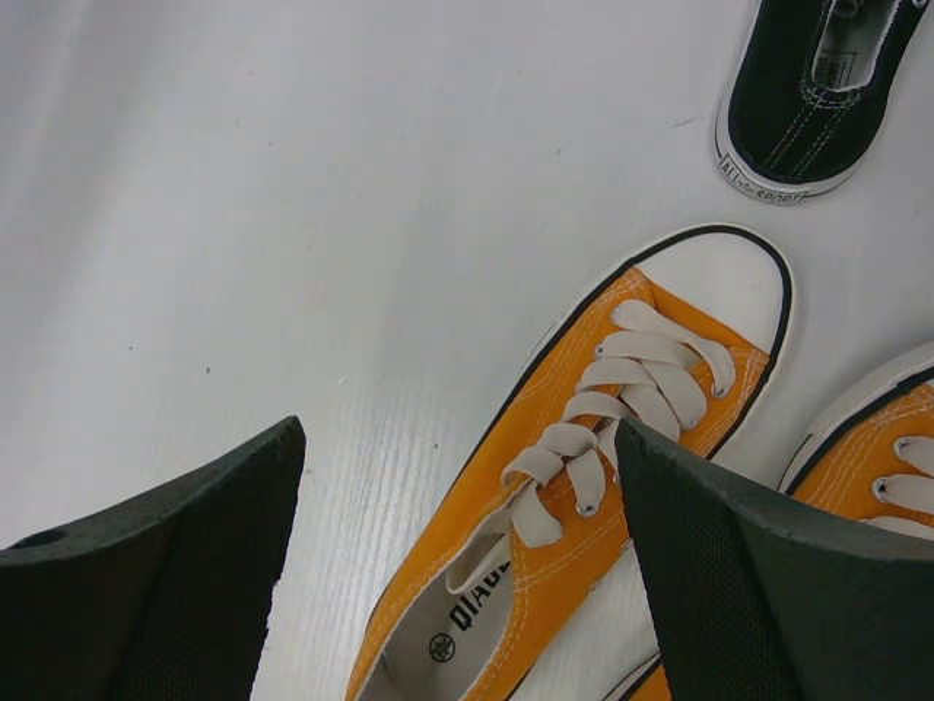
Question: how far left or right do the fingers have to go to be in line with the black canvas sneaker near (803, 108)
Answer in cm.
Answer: 12.5 cm to the right

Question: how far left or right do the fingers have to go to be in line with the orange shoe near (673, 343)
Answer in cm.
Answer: 8.1 cm to the right

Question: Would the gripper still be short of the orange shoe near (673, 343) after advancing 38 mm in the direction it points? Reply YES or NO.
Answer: YES

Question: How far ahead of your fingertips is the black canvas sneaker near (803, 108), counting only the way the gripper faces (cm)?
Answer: 11.7 cm

